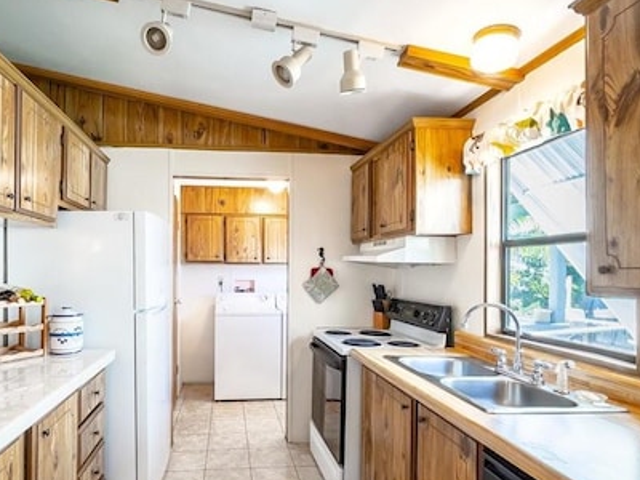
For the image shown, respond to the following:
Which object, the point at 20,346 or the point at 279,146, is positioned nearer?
the point at 20,346

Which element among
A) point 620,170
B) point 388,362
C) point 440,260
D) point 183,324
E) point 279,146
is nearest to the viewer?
point 620,170

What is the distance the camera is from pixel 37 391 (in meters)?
1.37

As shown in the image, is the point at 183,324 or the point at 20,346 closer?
the point at 20,346

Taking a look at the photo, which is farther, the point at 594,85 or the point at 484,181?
the point at 484,181

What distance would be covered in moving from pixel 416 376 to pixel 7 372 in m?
1.77

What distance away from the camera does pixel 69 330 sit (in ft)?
6.46

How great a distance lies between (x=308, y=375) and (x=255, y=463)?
746mm

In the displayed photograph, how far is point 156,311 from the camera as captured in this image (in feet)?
7.78

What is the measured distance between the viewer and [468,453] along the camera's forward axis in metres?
1.30

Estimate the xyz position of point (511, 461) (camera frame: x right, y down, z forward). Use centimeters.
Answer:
(48, 58, 111)

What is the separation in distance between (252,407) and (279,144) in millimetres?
2514

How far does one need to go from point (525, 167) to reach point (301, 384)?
2.09m

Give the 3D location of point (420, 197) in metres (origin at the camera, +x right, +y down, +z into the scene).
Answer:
(0.52, -0.22, 2.40)

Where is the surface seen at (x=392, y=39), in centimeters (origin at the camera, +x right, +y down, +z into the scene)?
(30, -87, 198)

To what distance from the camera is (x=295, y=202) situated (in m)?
3.32

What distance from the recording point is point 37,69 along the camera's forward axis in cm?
273

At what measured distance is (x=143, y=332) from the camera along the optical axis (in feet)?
7.24

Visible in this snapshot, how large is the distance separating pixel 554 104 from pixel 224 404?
3.63 metres

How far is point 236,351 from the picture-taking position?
13.6 feet

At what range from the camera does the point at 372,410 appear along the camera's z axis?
6.95 ft

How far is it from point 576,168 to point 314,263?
6.04ft

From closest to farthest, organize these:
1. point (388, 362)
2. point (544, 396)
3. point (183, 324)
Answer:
point (544, 396) < point (388, 362) < point (183, 324)
